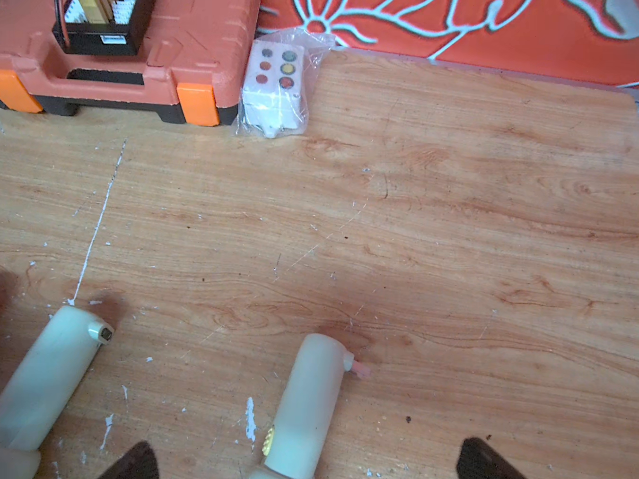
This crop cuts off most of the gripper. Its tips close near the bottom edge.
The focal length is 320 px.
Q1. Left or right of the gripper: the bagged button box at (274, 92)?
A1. left

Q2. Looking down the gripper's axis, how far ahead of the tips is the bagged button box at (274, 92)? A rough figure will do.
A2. 12 inches

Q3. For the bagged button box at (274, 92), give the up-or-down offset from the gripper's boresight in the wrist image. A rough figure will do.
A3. up: 4 inches

